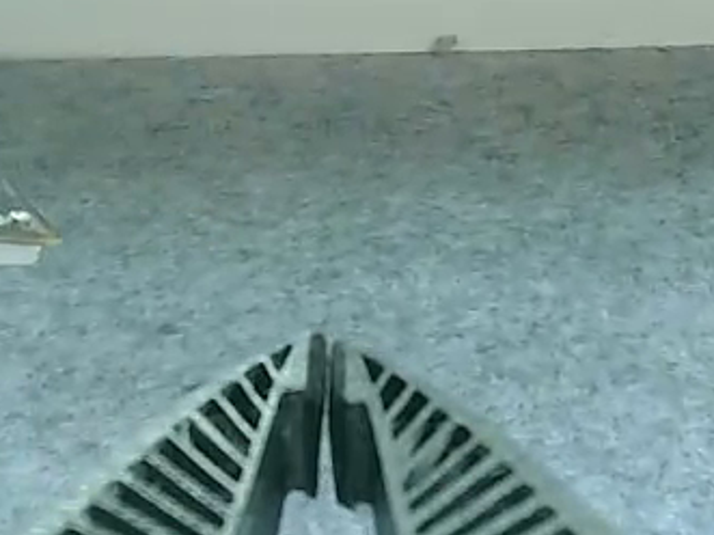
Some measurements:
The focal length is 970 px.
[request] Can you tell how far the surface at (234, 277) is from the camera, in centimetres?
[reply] roughly 31.8 centimetres
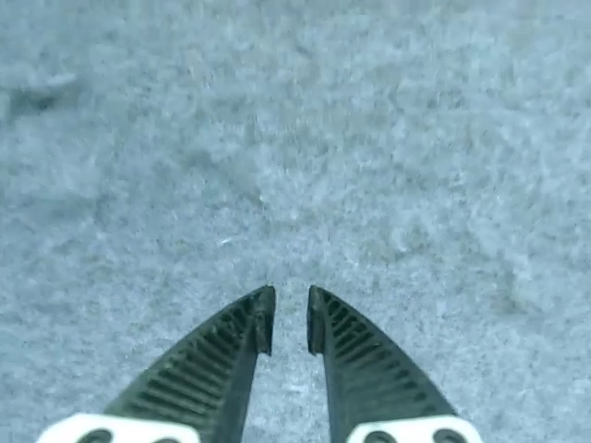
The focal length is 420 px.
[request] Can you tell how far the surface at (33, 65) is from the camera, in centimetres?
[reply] roughly 21.6 centimetres
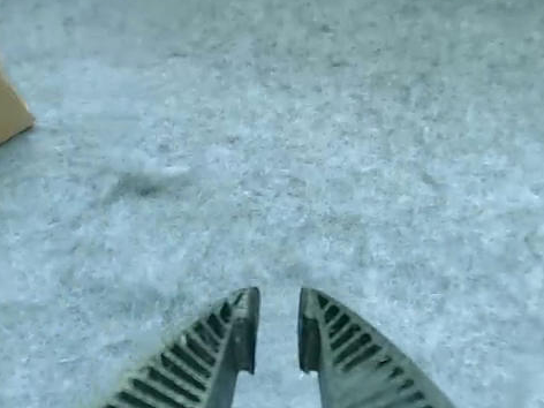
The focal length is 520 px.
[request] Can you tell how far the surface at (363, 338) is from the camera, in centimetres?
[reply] roughly 10.9 centimetres
